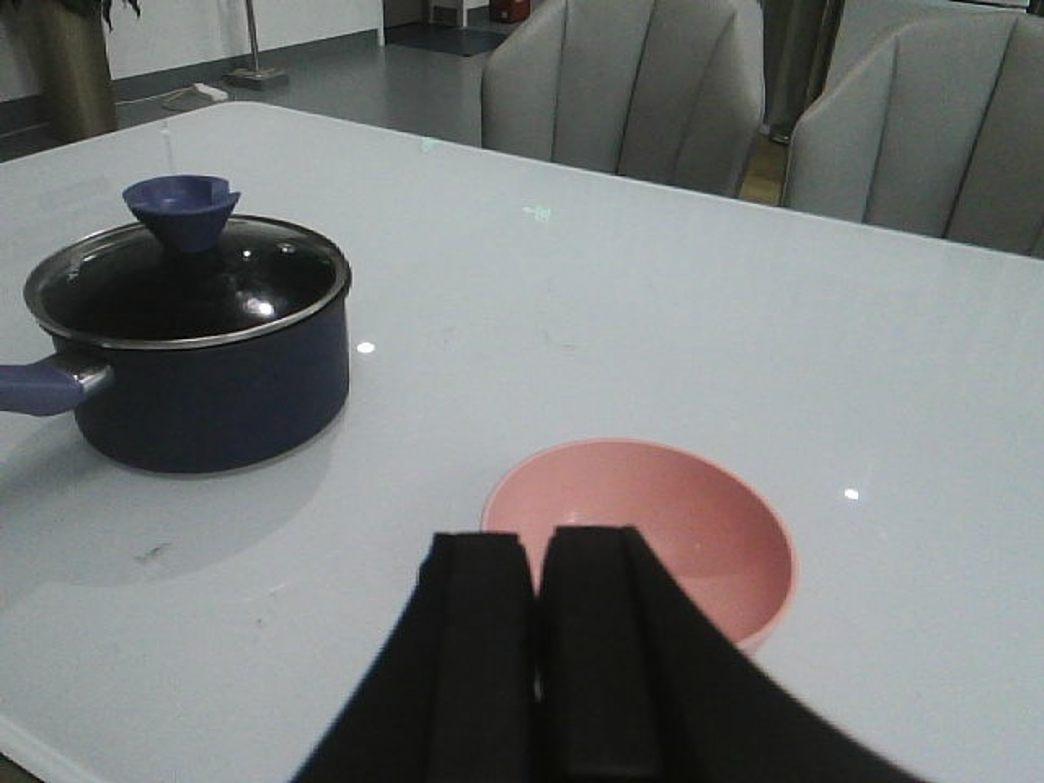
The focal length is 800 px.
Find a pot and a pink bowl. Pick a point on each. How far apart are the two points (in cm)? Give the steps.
Pot: at (201, 359), depth ≈ 40.9 cm
Pink bowl: at (705, 522), depth ≈ 39.6 cm
Offset across the image ≈ 26.5 cm
Depth offset = 40.9 − 39.6 = 1.3 cm
Distance = √(offset across the image² + depth offset²) = √(26.5² + 1.3²) = 26.5 cm
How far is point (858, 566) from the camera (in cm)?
42.2
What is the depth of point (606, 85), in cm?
139.6
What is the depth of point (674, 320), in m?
0.646
